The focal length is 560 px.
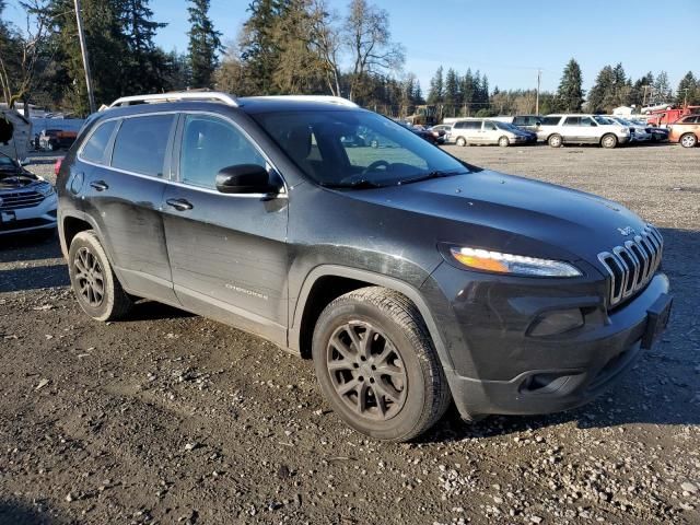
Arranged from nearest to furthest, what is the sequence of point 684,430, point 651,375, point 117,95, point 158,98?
point 684,430 → point 651,375 → point 158,98 → point 117,95

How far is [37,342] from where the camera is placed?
176 inches

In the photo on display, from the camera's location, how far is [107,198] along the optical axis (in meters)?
4.40

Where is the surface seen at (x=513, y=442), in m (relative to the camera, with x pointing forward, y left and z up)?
(3.02, -0.88, -0.97)

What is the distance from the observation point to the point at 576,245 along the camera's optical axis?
104 inches

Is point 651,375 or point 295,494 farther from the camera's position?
point 651,375

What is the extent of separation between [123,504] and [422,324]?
1614mm

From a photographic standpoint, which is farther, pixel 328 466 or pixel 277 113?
pixel 277 113

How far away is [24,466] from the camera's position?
9.36 feet

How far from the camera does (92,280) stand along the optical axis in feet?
15.9

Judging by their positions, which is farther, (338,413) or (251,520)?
(338,413)

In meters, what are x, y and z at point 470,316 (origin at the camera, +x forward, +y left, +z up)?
(2.54, -0.55, -0.24)

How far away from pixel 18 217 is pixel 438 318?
7005 millimetres

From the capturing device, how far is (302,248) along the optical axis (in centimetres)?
308

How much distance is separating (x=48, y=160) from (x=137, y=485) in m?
28.3

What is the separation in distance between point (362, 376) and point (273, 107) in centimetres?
193

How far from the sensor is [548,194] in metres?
3.42

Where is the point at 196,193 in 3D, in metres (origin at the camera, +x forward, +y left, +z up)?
(3.71, 1.01, 0.46)

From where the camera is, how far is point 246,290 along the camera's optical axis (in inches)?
135

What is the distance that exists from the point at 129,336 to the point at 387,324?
106 inches

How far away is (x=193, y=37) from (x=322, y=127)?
266 ft

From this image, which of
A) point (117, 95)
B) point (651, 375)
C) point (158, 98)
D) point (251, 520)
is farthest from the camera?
point (117, 95)

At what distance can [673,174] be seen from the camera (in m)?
15.4
